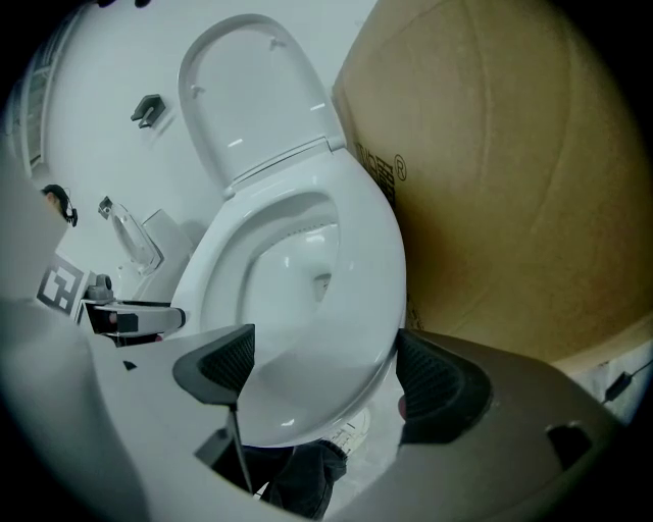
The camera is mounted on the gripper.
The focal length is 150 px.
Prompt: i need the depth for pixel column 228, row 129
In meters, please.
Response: 0.321 meters

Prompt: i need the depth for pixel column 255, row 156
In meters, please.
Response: 0.377 meters

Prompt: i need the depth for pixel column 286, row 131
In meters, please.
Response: 0.343 meters

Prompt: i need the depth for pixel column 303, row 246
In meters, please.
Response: 0.428 meters

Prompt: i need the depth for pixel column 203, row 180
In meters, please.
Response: 0.669 meters

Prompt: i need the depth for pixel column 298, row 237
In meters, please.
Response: 0.426 meters

